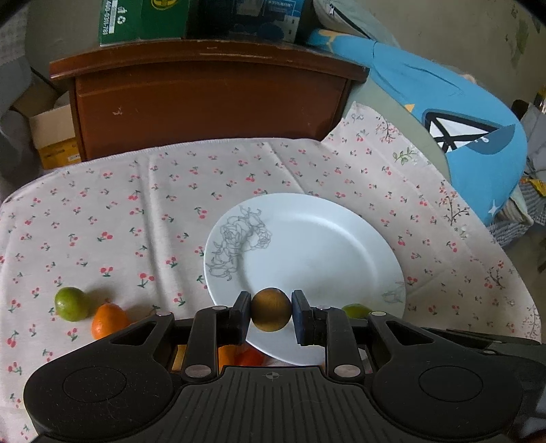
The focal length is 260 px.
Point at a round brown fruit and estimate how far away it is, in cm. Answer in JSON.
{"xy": [271, 309], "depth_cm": 13.4}
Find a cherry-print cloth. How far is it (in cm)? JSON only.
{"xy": [119, 211], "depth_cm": 24.6}
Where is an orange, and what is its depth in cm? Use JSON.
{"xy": [108, 321], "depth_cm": 14.6}
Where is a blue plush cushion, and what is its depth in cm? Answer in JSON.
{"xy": [460, 129], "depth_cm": 24.0}
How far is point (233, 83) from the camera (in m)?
0.311
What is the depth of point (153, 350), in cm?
6.6
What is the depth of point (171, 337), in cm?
8.5
